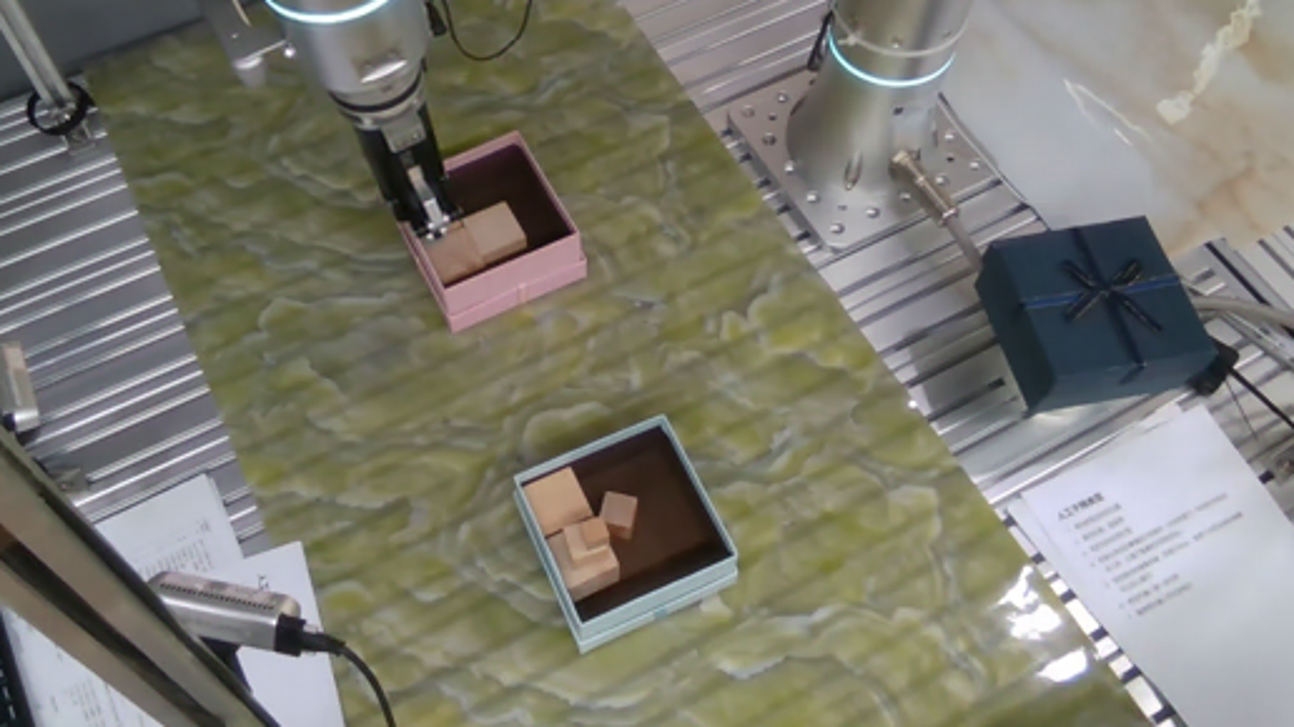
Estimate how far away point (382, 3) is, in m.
0.736
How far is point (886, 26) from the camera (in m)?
1.059
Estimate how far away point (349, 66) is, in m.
0.767
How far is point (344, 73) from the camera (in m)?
0.774
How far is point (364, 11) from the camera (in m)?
0.734
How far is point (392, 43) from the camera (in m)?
0.765
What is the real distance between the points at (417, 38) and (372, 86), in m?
0.045
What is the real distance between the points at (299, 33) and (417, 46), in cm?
8.0
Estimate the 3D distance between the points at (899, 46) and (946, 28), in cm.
4.5
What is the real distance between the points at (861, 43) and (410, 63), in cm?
48.8
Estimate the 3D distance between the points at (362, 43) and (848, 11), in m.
0.519
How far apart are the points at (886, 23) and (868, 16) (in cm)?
1.8
